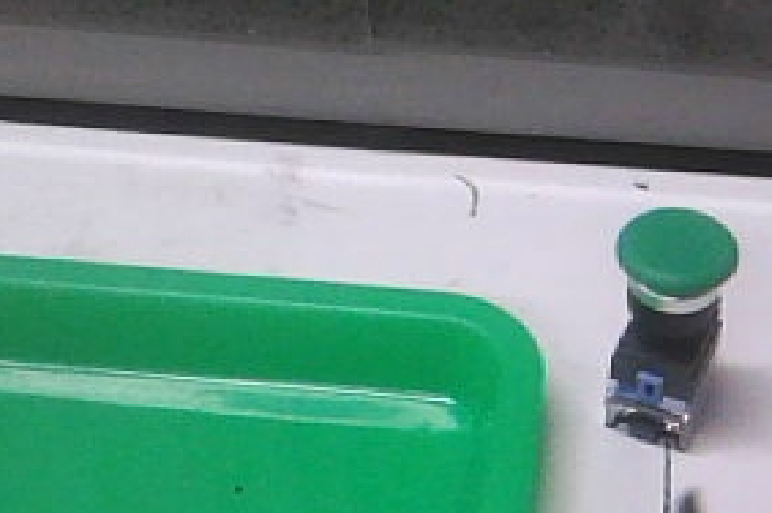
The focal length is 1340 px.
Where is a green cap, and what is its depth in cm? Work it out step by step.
Position in the image: (677, 249)
Edges: (617, 253), (737, 253)
Size in pixels = 737 − 617 = 120 px
Real size ≈ 3.7 cm
Depth = focal length × real size / size in pixels = 1340 × 3.7 / 120 = 41.3 cm
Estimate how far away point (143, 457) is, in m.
0.437
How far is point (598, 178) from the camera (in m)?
0.559
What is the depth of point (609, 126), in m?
0.565
